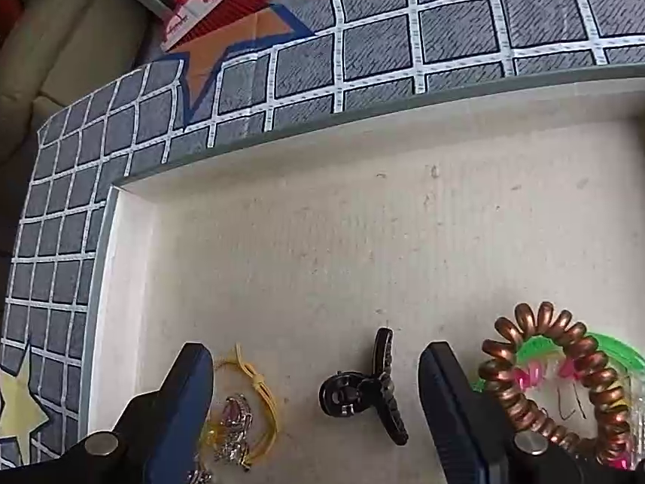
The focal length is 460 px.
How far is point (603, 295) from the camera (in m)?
0.14
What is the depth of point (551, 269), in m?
0.15
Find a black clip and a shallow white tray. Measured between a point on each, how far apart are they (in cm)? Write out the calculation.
Black clip: pixel (345, 394), depth ≈ 16.2 cm
Shallow white tray: pixel (582, 194), depth ≈ 15.3 cm
Offset in the image plane ≈ 11.6 cm
Depth offset = 16.2 - 15.3 = 0.9 cm
Total distance = √(offset in the image plane² + depth offset²) = √(11.6² + 0.9²) = 11.6 cm
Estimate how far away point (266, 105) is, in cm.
25.3
